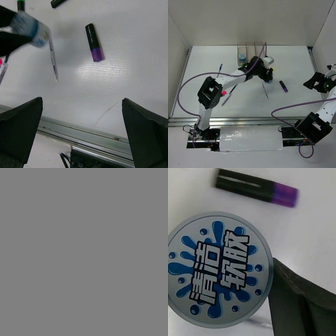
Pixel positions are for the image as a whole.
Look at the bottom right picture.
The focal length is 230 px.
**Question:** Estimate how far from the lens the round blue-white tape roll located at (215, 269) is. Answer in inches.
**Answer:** 4.3 inches.

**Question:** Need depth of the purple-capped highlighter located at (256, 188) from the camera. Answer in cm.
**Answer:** 26.9 centimeters.

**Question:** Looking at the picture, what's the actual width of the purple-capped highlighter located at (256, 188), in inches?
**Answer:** 1.0 inches.

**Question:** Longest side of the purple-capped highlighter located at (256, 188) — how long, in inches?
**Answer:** 4.2 inches.

